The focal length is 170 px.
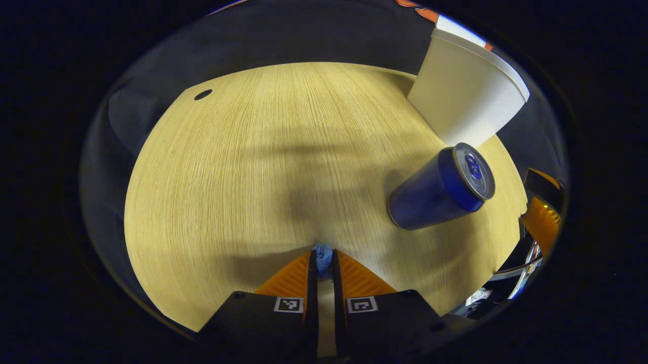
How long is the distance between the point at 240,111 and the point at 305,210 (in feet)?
0.677

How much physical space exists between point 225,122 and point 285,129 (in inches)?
4.11

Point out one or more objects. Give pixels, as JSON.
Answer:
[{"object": "small blue crumpled paper", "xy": [321, 252]}, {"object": "wooden tabletop", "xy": [243, 176]}, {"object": "white garbage bin", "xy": [463, 96]}, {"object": "blue pop can", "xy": [441, 189]}]

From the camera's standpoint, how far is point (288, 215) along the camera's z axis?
158mm

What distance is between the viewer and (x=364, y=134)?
213 millimetres

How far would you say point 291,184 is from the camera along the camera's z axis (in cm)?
17.2

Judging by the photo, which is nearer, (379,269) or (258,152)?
(379,269)

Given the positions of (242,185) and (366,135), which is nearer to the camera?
(242,185)

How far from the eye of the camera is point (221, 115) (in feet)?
0.679

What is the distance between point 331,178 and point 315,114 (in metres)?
0.120

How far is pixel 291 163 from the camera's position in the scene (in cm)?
18.2

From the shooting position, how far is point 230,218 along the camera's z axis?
149 mm

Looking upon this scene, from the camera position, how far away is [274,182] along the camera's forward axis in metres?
0.171

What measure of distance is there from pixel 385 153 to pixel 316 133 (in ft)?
0.317

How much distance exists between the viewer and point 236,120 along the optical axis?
0.663 feet

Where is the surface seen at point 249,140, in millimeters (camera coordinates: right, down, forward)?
(-96, -67, 189)

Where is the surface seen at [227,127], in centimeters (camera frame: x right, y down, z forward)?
(-14.3, -10.0, 19.7)

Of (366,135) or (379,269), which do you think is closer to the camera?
(379,269)
